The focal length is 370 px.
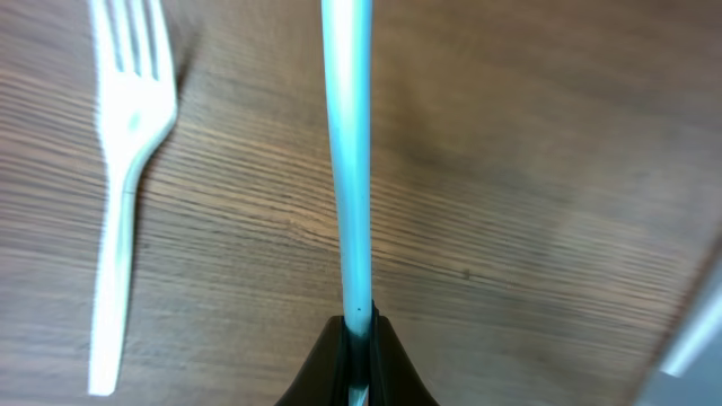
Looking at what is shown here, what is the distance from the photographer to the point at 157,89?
142mm

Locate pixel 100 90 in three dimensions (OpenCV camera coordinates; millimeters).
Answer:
(-101, -44, 140)

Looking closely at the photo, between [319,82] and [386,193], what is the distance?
0.055m

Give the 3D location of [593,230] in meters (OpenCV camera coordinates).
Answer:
(0.117, 0.013, 0.183)

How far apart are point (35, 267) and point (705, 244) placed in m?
0.322

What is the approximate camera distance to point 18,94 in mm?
137

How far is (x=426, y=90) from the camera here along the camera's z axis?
0.520 feet

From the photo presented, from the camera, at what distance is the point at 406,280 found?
0.569 ft

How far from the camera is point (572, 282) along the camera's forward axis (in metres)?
0.187

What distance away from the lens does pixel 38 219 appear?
14.6cm

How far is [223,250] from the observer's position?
159mm

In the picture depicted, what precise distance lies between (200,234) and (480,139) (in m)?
0.130

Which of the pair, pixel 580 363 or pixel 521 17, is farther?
pixel 580 363

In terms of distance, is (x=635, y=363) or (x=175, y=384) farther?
(x=635, y=363)

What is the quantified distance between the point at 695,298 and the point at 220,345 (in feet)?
0.822

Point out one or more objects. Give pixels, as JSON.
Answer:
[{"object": "pale blue utensil handle", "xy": [346, 147]}]

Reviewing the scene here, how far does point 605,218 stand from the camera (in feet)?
0.598

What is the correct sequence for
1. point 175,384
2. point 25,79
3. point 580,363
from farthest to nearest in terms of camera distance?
point 580,363 → point 175,384 → point 25,79
